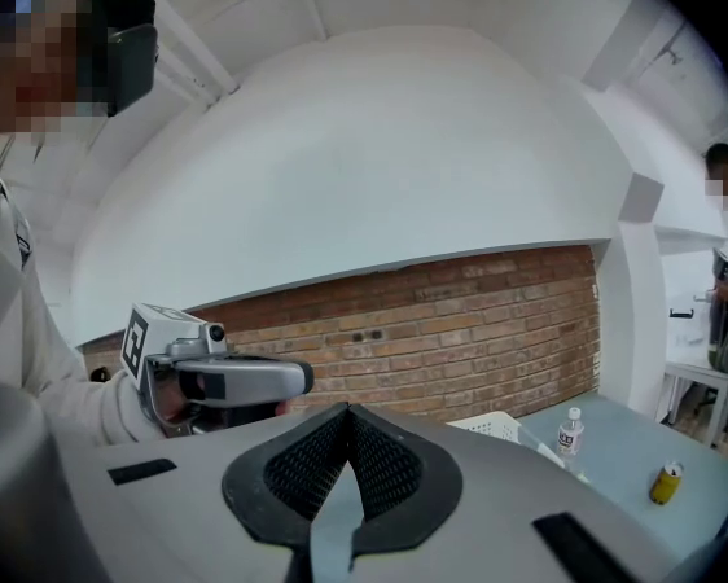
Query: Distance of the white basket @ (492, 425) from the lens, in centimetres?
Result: About 41.1 cm.
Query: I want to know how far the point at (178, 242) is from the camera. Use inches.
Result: Close to 28.9 in.
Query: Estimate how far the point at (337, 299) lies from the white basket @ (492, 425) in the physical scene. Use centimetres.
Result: 65.9 cm or so.
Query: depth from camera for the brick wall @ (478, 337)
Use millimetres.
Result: I'd estimate 683 mm.
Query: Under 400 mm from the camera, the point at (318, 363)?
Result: No.
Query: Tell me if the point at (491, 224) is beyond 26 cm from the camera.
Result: Yes.
